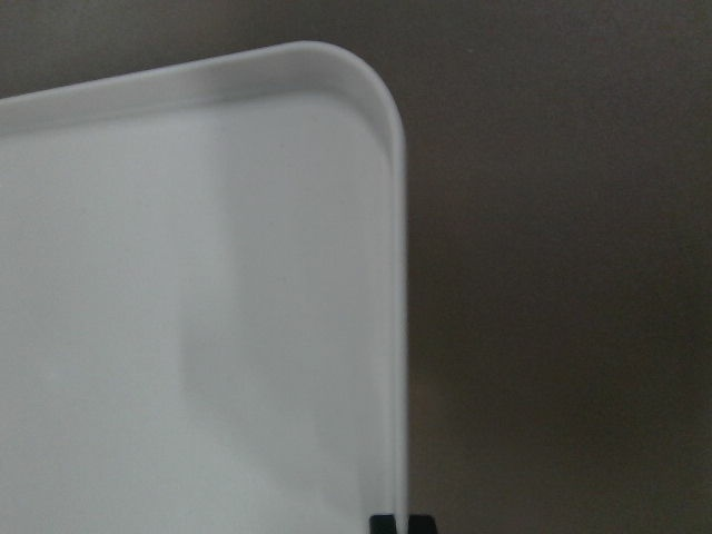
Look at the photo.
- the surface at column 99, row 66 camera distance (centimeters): 27.5
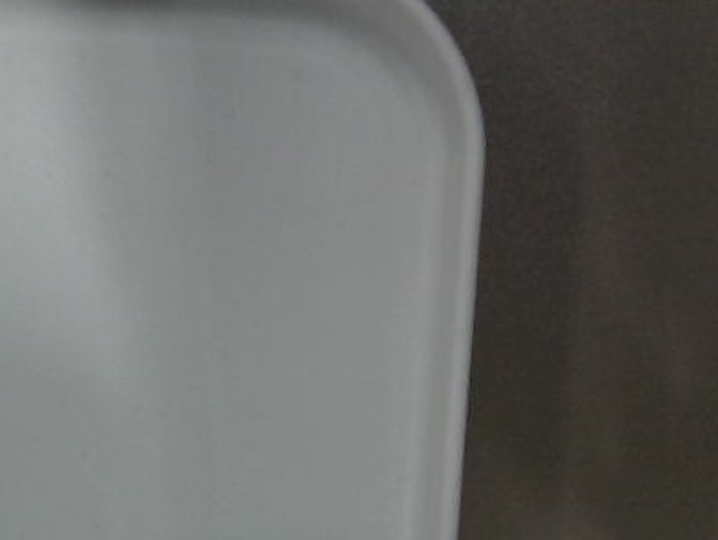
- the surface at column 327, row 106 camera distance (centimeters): 15.7
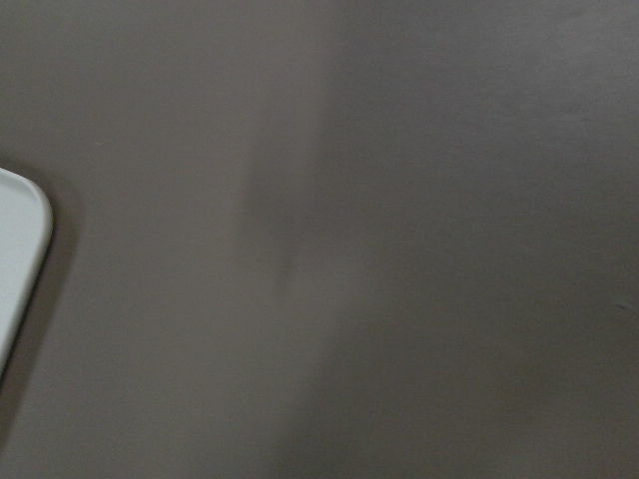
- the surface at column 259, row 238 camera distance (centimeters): 28.0
